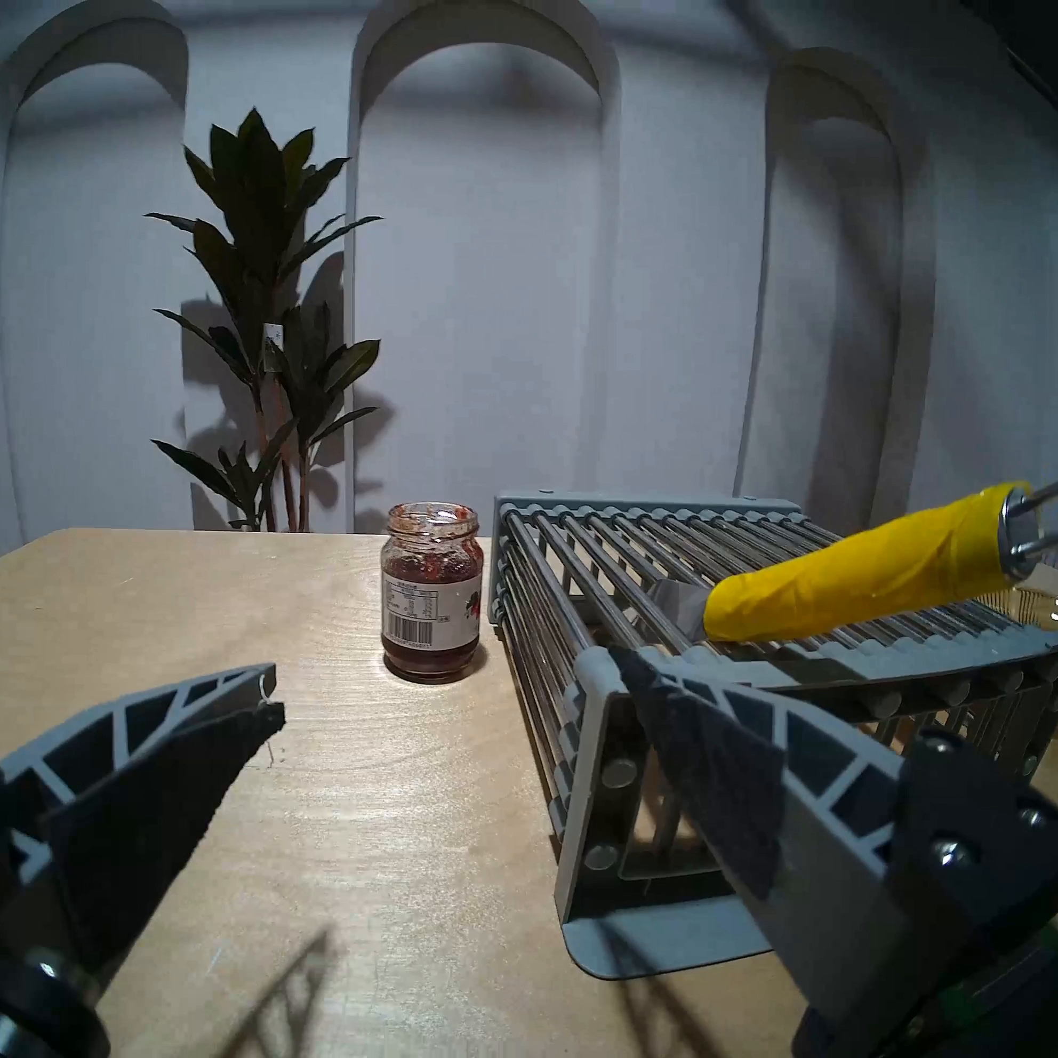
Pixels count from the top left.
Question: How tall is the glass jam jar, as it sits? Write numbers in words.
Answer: eight centimetres

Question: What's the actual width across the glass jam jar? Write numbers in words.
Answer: six centimetres

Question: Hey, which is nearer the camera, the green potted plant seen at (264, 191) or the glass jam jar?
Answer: the glass jam jar

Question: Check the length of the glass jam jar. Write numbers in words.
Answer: ten centimetres

